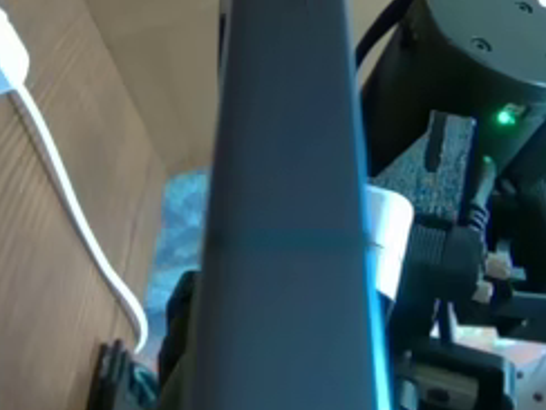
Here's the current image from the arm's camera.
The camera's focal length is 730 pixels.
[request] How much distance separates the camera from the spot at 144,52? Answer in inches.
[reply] about 35.9 in
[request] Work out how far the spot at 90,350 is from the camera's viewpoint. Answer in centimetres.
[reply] about 62.2 cm
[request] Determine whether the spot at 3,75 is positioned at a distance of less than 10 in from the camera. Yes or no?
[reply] no
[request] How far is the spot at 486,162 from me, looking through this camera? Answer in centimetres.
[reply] about 23.6 cm
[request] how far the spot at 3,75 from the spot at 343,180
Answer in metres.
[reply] about 0.543 m
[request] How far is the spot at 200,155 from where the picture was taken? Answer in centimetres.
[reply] about 99.5 cm
